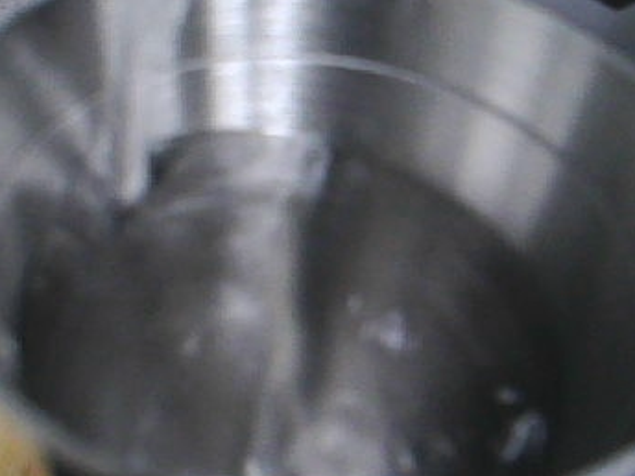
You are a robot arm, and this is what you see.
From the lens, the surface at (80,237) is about 12.5 centimetres away.
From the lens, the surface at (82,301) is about 12.3 centimetres away.
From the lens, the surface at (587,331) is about 12.3 centimetres away.
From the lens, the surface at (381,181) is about 13.8 centimetres away.
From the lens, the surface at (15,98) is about 11.4 centimetres away.
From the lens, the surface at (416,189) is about 13.8 centimetres away.
